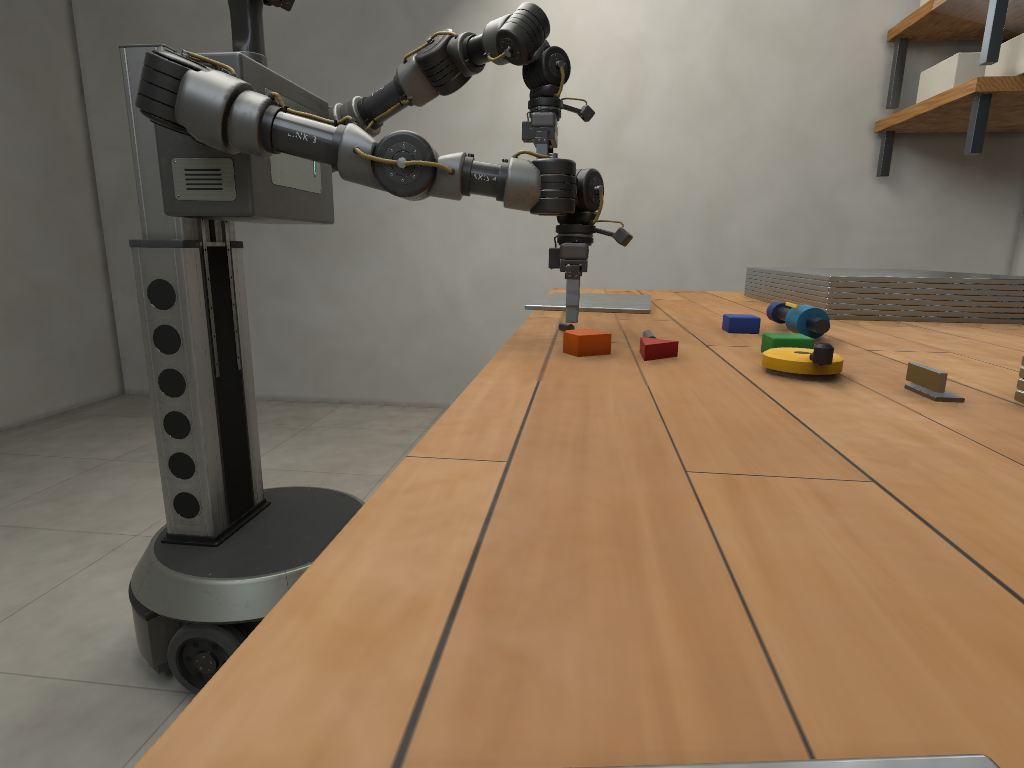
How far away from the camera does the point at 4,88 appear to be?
283.1cm

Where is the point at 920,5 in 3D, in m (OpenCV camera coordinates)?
(1.777, -1.646, 2.577)

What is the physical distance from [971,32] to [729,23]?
3.336 feet

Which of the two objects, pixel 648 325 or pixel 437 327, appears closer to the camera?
pixel 648 325

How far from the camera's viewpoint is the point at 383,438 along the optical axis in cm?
284.4

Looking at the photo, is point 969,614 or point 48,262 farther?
point 48,262

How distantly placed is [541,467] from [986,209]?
3429mm

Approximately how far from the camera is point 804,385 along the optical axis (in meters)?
0.662

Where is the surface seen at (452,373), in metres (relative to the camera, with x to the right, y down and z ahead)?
(-0.336, -0.059, 3.341)

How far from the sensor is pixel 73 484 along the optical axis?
2.258 meters

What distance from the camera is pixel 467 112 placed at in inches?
119.15

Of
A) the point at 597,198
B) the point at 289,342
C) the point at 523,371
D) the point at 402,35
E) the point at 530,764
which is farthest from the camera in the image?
the point at 289,342

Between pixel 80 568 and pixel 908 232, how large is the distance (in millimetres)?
3614

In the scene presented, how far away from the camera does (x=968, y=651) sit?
22.2 centimetres

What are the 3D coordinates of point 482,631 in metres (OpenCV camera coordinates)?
(-0.011, 0.096, 0.230)

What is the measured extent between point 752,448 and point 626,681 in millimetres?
287

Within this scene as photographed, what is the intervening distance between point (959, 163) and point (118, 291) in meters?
4.512

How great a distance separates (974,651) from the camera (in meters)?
0.222

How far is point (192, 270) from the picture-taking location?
1.188 m

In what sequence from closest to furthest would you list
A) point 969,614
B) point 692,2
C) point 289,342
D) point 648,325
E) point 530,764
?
1. point 530,764
2. point 969,614
3. point 648,325
4. point 692,2
5. point 289,342

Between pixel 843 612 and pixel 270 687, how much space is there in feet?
0.732

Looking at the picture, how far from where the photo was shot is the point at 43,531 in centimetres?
188.7

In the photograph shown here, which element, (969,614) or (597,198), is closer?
(969,614)
